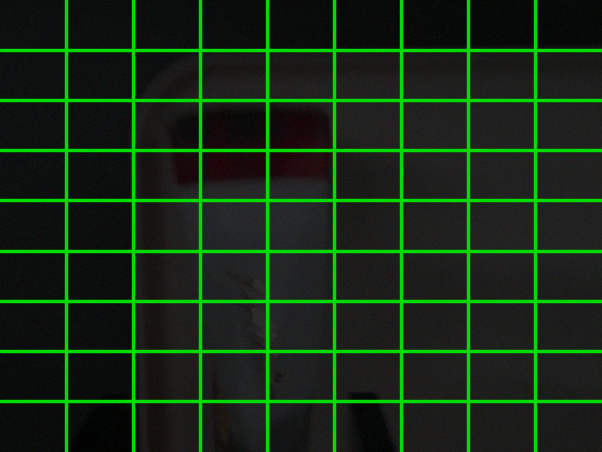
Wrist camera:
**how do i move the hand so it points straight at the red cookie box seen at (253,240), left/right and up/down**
right by 6 millimeters, up by 48 millimeters

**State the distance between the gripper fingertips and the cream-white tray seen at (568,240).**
164 millimeters

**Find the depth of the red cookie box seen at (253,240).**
148 millimeters

